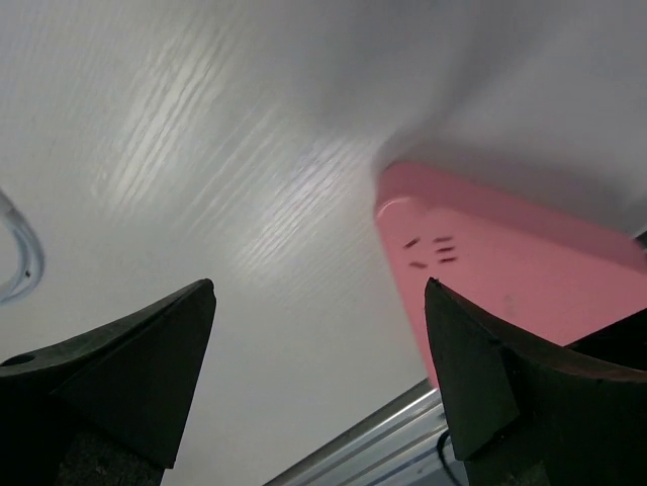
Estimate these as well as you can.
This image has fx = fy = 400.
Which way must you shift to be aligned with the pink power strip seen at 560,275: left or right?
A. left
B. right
B.

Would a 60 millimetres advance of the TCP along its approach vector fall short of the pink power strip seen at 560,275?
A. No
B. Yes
A.

